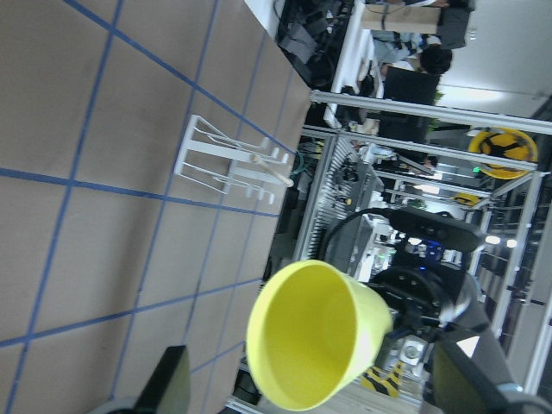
Input: What depth would a depth sensor at the camera report for the surface at [328, 335]?
a: 0.161 m
b: 0.275 m
Output: b
Input: Depth to the surface at [49, 140], please.
a: 0.548 m
b: 1.037 m
c: 1.963 m
Output: a
Input: What's the camera depth reading for the surface at [242, 257]?
a: 0.640 m
b: 1.275 m
Output: b
Input: Work out how far the surface at [159, 282] is from the camera's viewpoint.
a: 1.415 m
b: 0.879 m
Output: b
Input: How far does the camera sit from the surface at [309, 59]?
a: 12.439 m
b: 1.391 m
c: 5.993 m
d: 2.888 m
Output: b
Input: Let me know the depth of the surface at [489, 365].
a: 0.821 m
b: 0.411 m
Output: b
